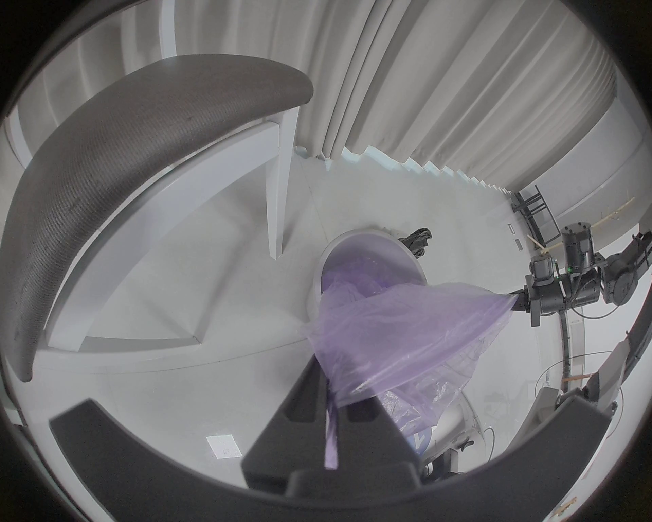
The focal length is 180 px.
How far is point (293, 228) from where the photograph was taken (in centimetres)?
56.1

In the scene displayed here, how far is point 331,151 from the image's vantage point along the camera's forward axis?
0.657 metres

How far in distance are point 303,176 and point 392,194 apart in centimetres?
41.3

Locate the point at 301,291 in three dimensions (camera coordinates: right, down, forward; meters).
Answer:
(-0.072, 0.083, 0.495)

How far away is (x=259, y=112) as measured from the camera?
101 millimetres

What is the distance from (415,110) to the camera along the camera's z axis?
1.896ft

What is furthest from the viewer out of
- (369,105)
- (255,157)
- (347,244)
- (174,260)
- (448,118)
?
(448,118)

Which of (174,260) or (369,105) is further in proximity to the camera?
(369,105)

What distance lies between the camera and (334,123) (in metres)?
0.545

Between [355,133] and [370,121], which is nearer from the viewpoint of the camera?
[370,121]

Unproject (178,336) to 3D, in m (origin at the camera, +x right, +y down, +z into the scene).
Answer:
(-0.393, 0.197, 0.356)

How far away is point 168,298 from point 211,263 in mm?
162

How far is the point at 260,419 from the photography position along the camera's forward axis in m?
0.343

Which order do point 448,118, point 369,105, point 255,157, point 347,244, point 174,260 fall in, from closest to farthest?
point 255,157, point 347,244, point 174,260, point 369,105, point 448,118

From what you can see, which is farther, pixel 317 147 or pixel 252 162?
pixel 317 147

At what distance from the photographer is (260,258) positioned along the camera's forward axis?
19.56 inches

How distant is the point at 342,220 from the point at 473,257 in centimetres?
77.3

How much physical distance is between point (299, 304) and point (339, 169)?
1.961 feet

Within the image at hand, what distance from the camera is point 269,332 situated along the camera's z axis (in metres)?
0.432

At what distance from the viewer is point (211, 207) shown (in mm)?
507

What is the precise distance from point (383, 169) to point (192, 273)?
3.076 ft

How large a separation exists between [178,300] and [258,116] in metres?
0.504

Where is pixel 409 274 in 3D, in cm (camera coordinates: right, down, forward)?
(17.5, 2.6, 35.3)
